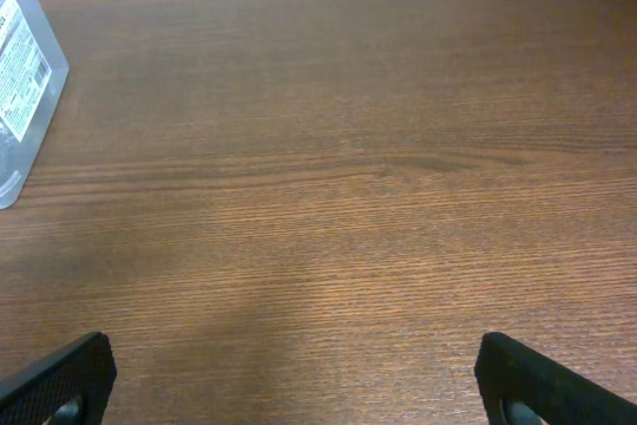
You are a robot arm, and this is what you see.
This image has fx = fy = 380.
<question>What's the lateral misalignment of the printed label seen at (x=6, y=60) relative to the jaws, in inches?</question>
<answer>left: 7.1 in</answer>
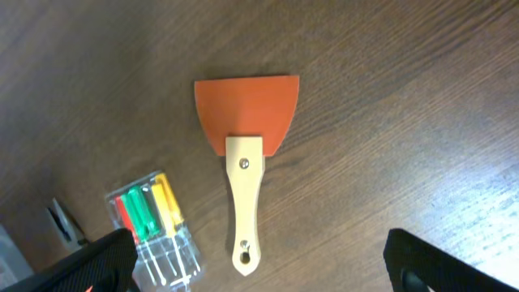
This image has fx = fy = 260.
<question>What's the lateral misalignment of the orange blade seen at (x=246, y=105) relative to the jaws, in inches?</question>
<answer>left: 0.4 in</answer>
